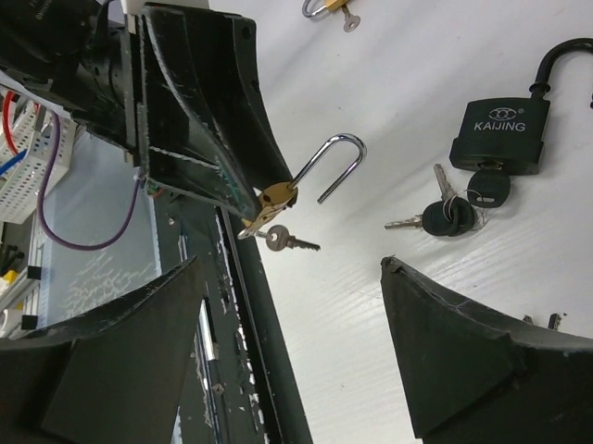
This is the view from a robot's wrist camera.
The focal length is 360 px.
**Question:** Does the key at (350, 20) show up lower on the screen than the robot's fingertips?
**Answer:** No.

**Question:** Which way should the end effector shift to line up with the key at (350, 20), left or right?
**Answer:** It's right for the key at (350, 20).

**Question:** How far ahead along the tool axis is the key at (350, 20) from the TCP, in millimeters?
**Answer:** The key at (350, 20): 340 mm.

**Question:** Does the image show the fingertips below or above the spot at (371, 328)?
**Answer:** In the image, the fingertips are above the spot at (371, 328).

